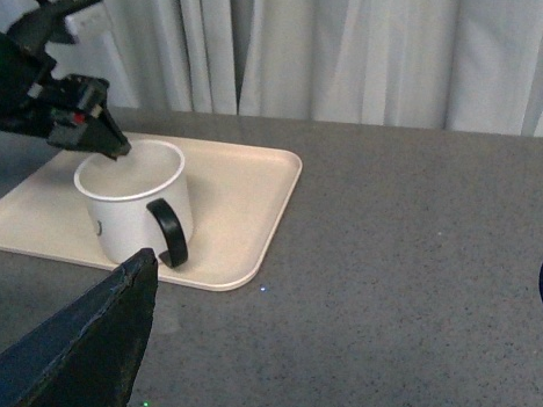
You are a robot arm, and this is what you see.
Lateral offset direction of the mug located at (129, 206) relative to the TCP: left or right?
Answer:
Left
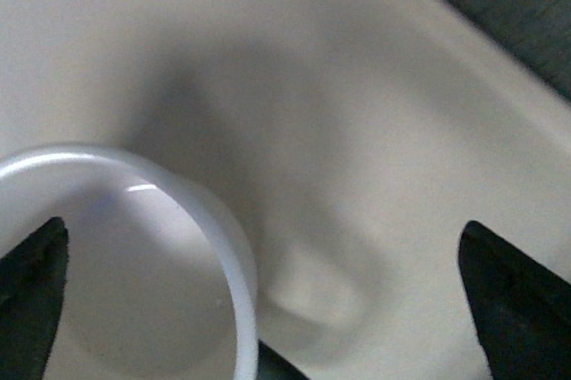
Lateral offset direction of the mug located at (158, 349) relative to the TCP: left or right?
Answer:
Left
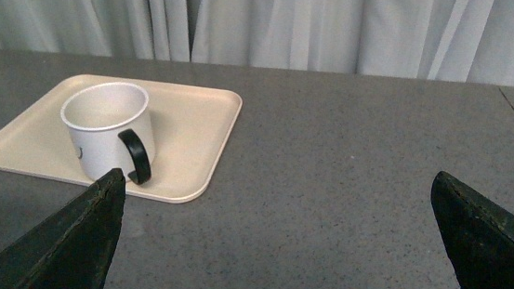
Lateral offset direction of the mug located at (106, 117) relative to the TCP: left or right?
Answer:
Left
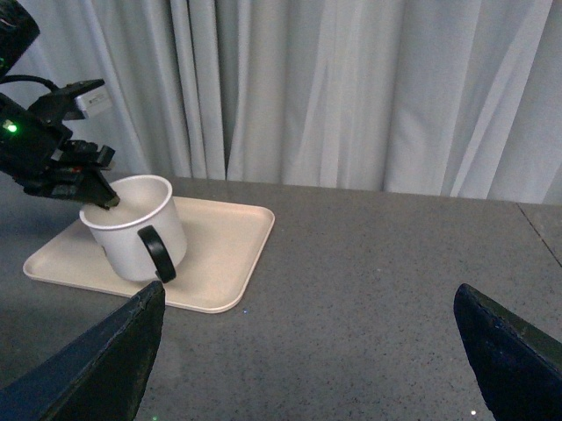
Lateral offset direction of the mug located at (141, 236) relative to the TCP: left or right?
Answer:
Left
